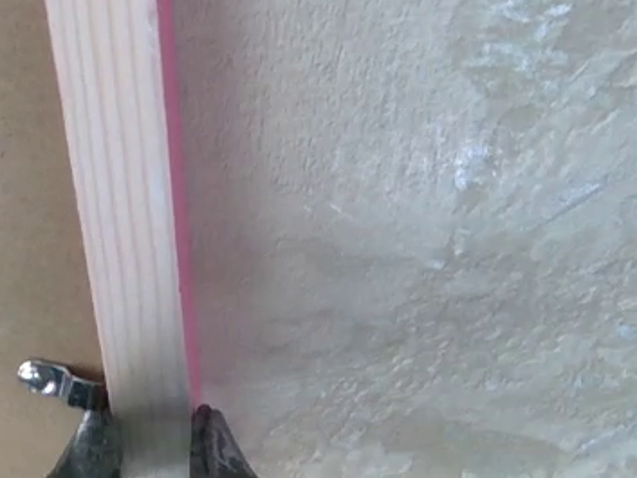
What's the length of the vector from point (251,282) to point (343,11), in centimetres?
Straight line: 5.0cm.

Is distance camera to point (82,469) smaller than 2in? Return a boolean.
False

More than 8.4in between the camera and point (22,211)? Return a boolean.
False

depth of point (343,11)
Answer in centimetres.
The camera is 12.2cm from point (343,11).

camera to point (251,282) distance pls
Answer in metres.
Point (251,282) sits about 0.145m away.

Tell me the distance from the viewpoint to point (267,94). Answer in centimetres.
12.7cm.

